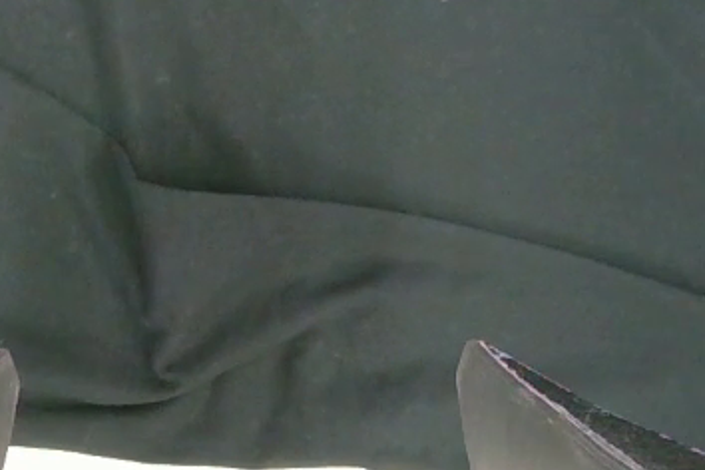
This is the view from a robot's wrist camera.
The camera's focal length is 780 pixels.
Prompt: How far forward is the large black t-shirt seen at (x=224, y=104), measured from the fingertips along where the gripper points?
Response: 18.3 cm.

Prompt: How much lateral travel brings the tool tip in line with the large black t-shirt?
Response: 0.6 cm left.

